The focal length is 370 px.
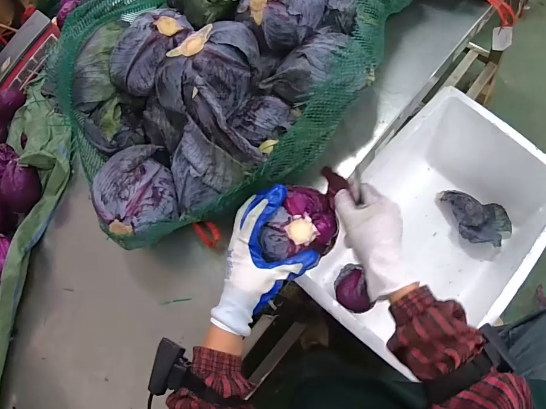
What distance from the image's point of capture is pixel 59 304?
621 mm

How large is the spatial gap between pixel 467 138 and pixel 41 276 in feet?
3.483

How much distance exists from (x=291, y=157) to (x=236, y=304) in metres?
0.208

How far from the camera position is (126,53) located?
0.464 metres

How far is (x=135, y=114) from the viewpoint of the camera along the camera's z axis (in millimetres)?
577

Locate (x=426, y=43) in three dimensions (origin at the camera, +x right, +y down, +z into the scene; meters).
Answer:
(0.270, -0.305, 0.587)

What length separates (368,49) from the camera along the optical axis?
0.493 meters

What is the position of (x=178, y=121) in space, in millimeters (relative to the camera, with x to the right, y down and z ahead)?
(-141, -119, 513)

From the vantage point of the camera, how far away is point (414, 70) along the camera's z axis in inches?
22.51

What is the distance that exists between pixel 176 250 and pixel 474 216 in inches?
31.03

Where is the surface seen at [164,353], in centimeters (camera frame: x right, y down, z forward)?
(-13.8, 17.4, 40.3)

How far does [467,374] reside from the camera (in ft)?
0.989

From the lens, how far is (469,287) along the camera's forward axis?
0.881 meters

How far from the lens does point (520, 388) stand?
0.270m

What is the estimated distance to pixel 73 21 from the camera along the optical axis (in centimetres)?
56.8

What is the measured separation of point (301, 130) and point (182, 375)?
345 mm
